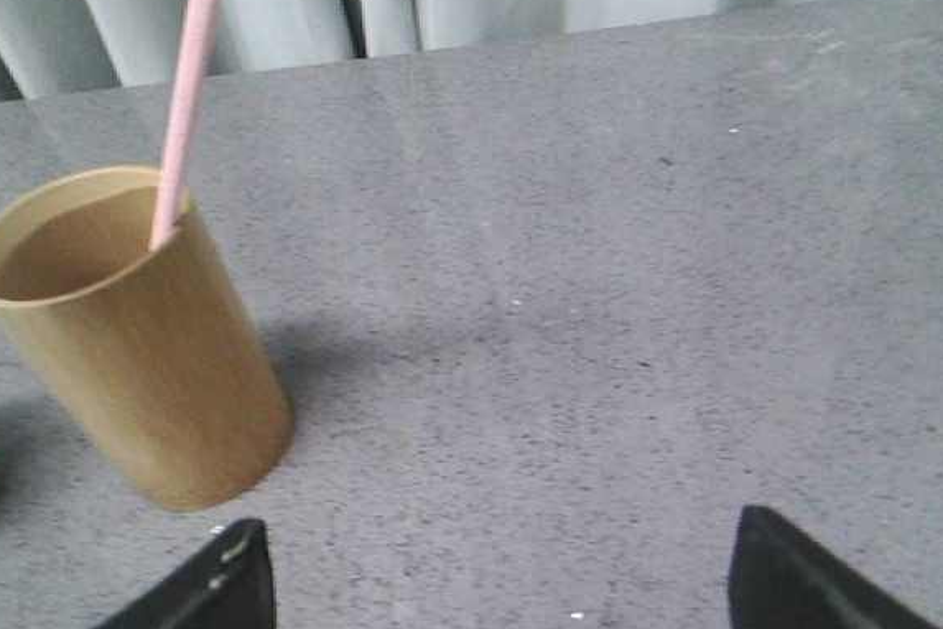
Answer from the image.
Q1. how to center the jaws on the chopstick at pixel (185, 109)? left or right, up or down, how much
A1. left 10.4 cm, up 5.2 cm

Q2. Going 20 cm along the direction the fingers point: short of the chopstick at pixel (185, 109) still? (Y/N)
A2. N

